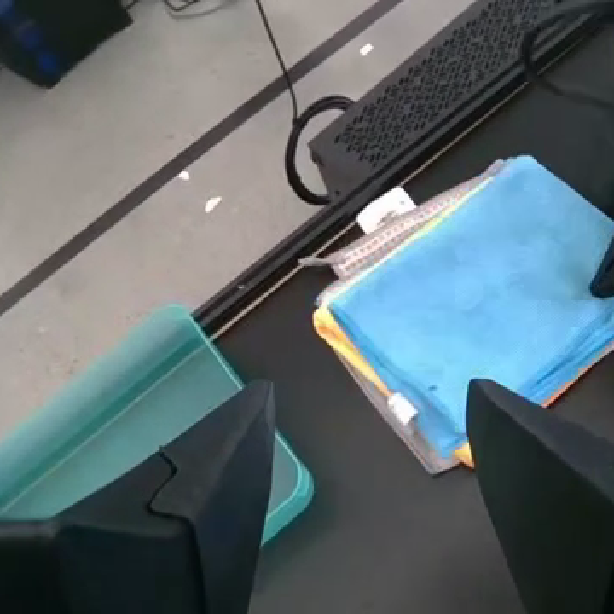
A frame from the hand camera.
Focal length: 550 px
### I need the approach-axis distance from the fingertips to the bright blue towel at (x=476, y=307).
28 cm in the pointing direction.

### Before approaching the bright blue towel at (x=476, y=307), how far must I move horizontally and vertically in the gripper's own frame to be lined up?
The gripper should go 10 cm to the right and 8 cm down.

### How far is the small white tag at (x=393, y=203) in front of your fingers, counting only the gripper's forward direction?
That'd be 40 cm.

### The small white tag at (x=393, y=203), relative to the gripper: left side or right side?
Right for the small white tag at (x=393, y=203).

